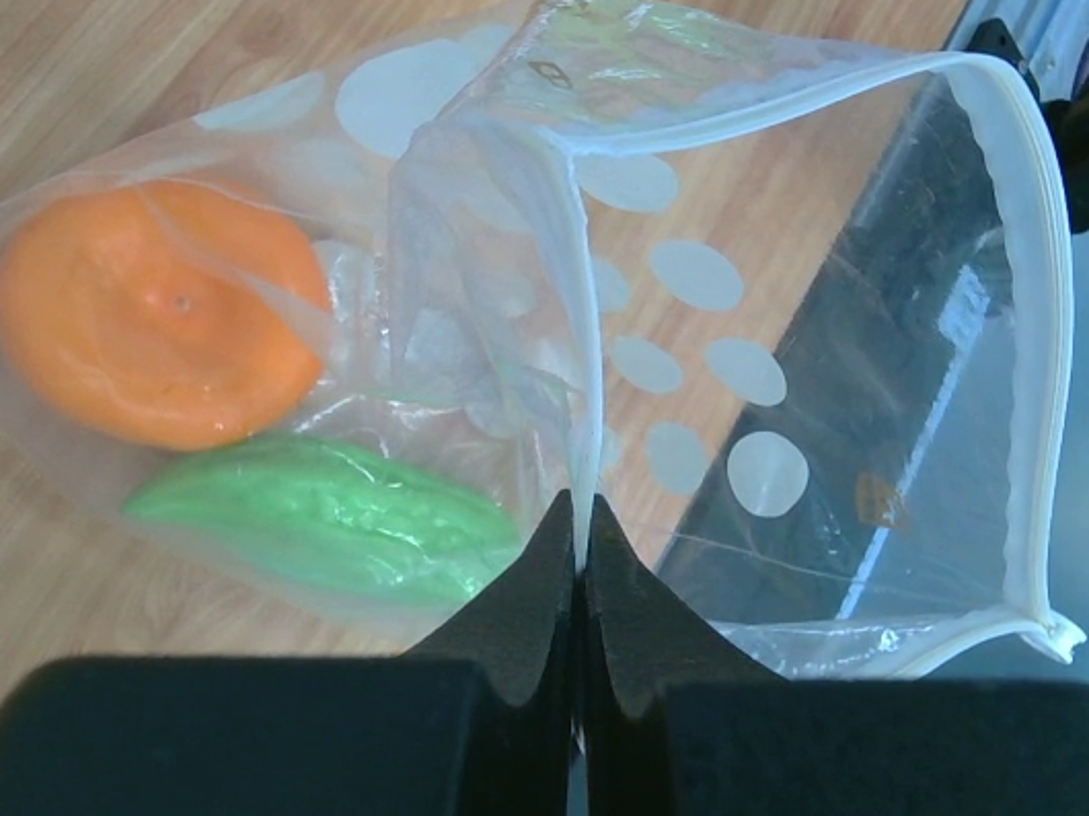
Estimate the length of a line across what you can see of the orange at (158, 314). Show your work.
Real size ≈ 7.6 cm
Edges: (142, 443), (175, 182)
Size in pixels = √((175 − 142)² + (443 − 182)²) = 263 px
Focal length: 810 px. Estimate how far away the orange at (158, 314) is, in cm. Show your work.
Depth = focal length × real size ÷ size in pixels = 810 × 7.6 ÷ 263 = 23.4 cm
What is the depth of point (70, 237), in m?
0.215
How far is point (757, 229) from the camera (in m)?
0.400
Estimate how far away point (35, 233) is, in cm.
21.5
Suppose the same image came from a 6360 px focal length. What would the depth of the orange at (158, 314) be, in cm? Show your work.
Depth = focal length × real size ÷ size in pixels = 6360 × 7.6 ÷ 263 = 183.8 cm
